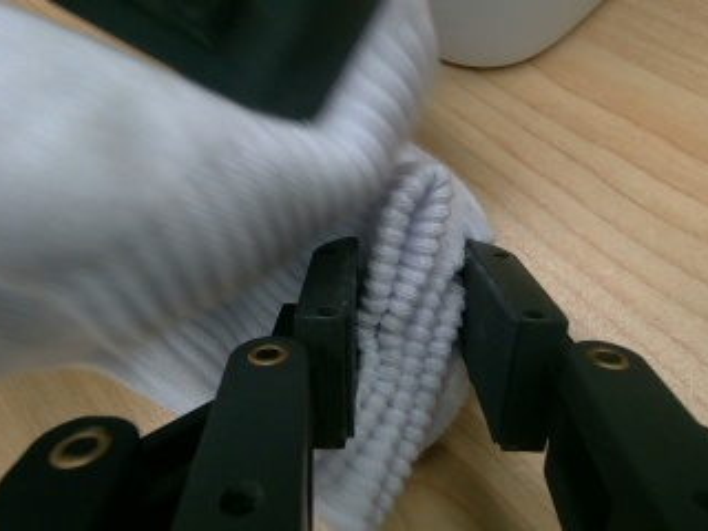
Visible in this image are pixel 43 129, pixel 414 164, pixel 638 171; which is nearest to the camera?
pixel 43 129

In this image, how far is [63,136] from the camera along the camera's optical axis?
2.57 inches

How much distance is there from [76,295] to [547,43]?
13.9 cm

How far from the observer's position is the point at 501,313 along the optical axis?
7.3 centimetres

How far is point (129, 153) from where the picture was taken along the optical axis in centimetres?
6.8

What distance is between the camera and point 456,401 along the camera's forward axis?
96mm

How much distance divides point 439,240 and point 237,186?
0.132 feet

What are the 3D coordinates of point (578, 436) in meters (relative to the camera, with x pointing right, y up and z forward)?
(0.030, -0.023, 0.062)

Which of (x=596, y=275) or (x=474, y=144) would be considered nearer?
(x=596, y=275)

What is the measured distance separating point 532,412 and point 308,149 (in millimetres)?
54

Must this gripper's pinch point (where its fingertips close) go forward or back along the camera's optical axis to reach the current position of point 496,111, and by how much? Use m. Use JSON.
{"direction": "forward", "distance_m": 0.028}

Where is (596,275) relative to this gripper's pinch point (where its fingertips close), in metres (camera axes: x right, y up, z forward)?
(0.046, 0.004, 0.003)

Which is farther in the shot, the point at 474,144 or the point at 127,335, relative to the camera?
the point at 474,144

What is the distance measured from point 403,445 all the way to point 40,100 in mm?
78

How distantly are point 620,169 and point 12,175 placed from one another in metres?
0.132

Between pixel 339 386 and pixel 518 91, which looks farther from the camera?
pixel 518 91

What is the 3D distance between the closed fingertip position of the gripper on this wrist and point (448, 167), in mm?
44

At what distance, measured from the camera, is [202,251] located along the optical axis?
0.252ft

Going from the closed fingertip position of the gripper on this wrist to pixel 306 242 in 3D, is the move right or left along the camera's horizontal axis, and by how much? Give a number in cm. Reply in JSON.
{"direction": "left", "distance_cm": 2.1}

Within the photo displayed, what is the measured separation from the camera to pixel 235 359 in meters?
0.066

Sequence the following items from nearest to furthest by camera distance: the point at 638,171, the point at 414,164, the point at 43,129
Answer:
1. the point at 43,129
2. the point at 414,164
3. the point at 638,171

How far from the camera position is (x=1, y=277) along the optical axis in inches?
2.68

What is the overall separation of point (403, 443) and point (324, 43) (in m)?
0.069

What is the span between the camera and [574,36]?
0.146 metres

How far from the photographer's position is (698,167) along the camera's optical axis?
0.121 metres

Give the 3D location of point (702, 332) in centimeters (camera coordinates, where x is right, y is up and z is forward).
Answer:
(7.9, -1.5, 10.5)

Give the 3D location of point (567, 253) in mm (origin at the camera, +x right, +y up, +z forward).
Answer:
(54, 3, 119)
